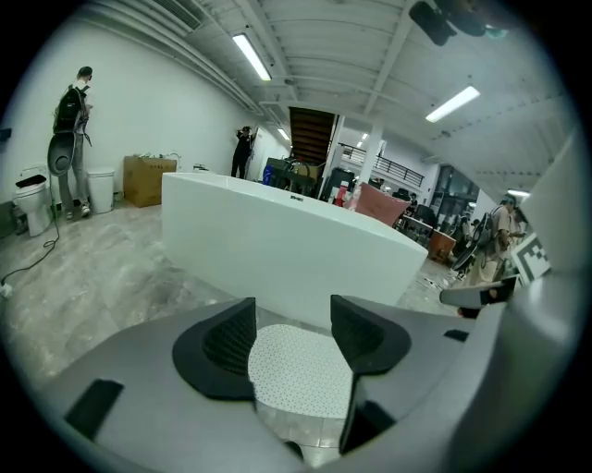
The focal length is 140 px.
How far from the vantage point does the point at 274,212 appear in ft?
1.67

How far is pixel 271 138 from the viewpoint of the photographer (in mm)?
4401

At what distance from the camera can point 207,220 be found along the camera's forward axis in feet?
1.89

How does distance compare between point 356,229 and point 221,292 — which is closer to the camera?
point 356,229

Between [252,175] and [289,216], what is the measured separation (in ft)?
14.65

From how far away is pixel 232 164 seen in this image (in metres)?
3.15

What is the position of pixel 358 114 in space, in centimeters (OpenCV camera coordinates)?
(139.7, -263.0, 233.6)

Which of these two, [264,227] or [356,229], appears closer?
[356,229]

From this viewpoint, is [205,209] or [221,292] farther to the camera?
[221,292]

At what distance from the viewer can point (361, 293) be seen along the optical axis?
1.799 feet

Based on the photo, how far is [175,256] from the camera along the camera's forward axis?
708 mm

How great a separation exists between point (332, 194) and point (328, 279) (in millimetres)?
2350

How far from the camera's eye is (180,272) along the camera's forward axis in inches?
27.29

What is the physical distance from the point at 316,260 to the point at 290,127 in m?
4.30

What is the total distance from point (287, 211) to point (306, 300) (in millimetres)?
417

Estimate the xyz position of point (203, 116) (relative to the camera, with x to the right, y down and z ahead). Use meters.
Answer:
(-1.828, -2.363, 2.010)

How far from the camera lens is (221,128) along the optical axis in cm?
253.5
